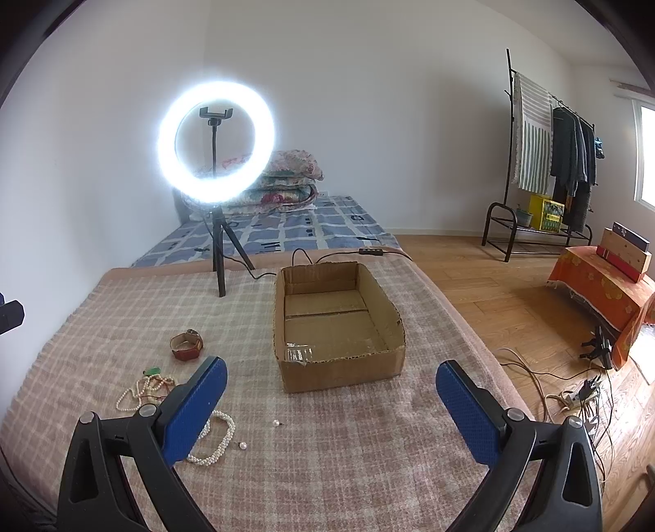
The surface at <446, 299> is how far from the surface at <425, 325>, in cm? 14.0 cm
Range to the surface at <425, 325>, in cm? 42.8 cm
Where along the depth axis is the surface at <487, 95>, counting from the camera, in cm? 132.3 cm
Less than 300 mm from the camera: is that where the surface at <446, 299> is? no
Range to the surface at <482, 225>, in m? 1.922 m
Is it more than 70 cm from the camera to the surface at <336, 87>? yes
